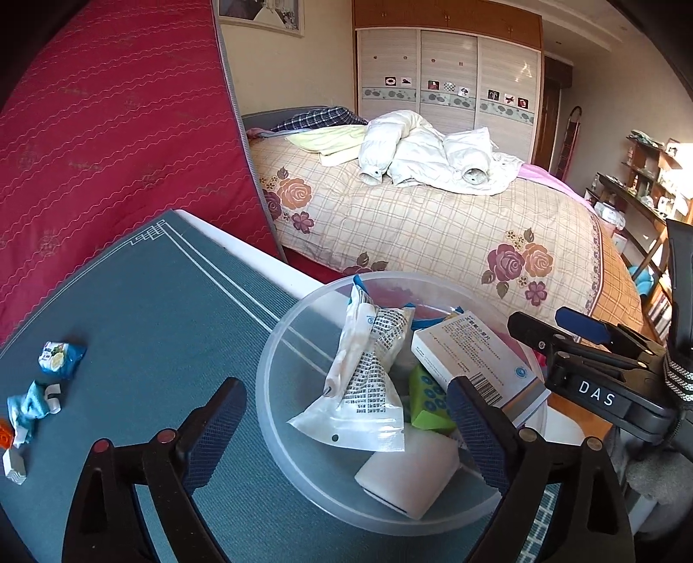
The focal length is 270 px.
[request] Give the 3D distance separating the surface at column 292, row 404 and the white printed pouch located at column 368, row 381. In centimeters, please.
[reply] Approx. 5.9 centimeters.
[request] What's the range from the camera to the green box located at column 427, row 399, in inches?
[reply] Approx. 6.2 inches.
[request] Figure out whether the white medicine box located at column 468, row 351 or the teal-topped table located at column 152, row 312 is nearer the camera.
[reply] The white medicine box.
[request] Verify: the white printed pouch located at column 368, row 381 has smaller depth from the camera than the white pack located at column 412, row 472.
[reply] No.
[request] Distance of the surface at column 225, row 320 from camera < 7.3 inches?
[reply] No.
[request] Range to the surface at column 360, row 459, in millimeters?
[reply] Approx. 163 millimeters.
